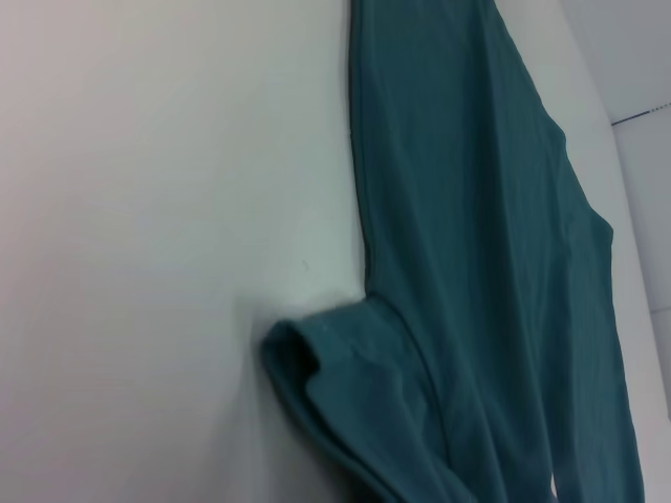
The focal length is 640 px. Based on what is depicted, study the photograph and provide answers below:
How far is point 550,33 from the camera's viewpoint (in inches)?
34.34

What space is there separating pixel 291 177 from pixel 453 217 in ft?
0.50

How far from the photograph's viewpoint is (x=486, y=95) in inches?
18.02

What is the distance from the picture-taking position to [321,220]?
0.815 feet

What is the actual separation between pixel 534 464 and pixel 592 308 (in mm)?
320

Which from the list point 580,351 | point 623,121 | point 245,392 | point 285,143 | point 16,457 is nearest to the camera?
point 16,457

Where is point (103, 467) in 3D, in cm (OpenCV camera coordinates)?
(-5.2, 4.8, 14.7)

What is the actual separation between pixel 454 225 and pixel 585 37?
33.08 inches

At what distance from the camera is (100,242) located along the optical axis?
0.16 meters

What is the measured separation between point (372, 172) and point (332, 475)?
13.3cm

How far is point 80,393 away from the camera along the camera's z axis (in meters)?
0.15

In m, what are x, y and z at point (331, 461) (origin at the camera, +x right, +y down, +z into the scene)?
(0.001, 0.070, 0.219)

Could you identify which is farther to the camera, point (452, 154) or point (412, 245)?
point (452, 154)

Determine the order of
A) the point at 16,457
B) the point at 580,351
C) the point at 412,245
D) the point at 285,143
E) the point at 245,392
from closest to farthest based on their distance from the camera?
the point at 16,457 → the point at 245,392 → the point at 285,143 → the point at 412,245 → the point at 580,351

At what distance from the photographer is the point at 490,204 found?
0.41 metres

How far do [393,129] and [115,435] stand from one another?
0.690ft

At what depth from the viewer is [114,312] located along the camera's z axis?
0.16 metres

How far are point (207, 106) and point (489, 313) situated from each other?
0.22 metres

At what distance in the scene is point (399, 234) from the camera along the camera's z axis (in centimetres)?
29.2

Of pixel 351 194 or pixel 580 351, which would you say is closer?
pixel 351 194

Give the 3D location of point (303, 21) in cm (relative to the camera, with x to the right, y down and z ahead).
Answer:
(-1.1, -10.2, 27.8)

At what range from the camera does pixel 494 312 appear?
36.6 cm

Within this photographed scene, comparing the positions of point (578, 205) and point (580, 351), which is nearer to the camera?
point (580, 351)
